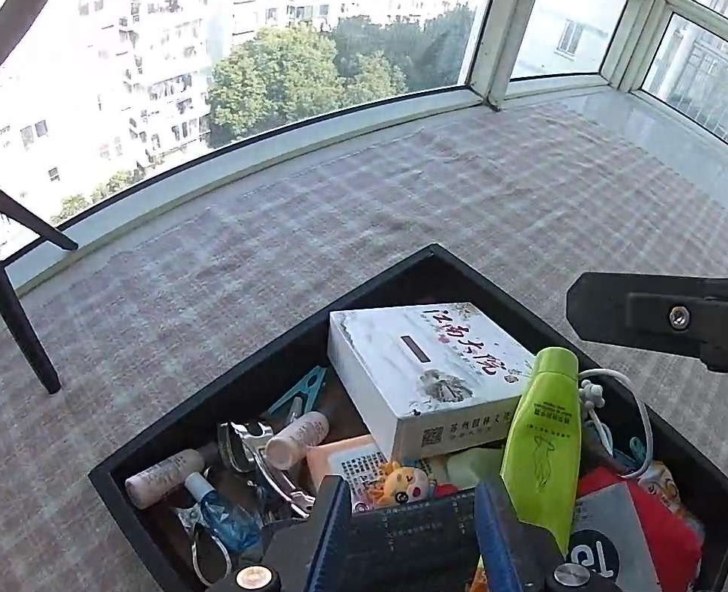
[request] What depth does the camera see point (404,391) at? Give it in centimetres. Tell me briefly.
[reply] Somewhere near 24.6 cm.
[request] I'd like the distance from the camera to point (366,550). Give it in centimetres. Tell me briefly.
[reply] It's roughly 19.3 cm from the lens.
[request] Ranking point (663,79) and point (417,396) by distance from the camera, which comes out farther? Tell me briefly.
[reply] It would be point (663,79).
